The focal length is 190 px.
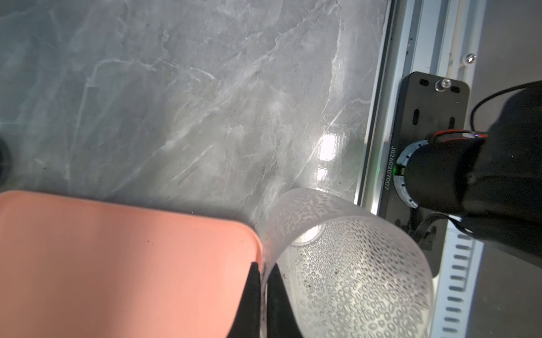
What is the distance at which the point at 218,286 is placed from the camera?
197 mm

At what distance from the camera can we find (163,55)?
7.75 inches

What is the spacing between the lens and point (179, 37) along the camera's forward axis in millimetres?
197

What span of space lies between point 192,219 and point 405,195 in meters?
0.22

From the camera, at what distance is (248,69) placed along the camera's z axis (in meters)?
0.20

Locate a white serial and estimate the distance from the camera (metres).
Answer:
(391,159), 0.203 metres

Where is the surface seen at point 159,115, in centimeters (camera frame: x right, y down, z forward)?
(-11.0, -4.9, 19.7)

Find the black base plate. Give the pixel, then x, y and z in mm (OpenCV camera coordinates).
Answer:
(422, 117), at (167, -48, 201)

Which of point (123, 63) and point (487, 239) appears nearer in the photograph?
point (487, 239)

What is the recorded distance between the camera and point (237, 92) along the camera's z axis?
0.20 metres

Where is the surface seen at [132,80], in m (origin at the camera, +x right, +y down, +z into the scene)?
(-0.137, -0.083, 0.196)

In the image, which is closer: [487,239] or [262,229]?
[487,239]

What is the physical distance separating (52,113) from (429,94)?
0.39 m

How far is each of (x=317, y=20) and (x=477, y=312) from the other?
351 mm

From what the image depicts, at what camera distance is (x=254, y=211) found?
7.93 inches

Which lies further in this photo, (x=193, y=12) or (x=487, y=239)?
(x=193, y=12)

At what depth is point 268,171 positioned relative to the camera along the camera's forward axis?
202 millimetres

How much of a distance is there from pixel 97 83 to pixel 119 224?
0.14 m

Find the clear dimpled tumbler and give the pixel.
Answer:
[345, 271]

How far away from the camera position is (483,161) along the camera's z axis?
10.9 cm
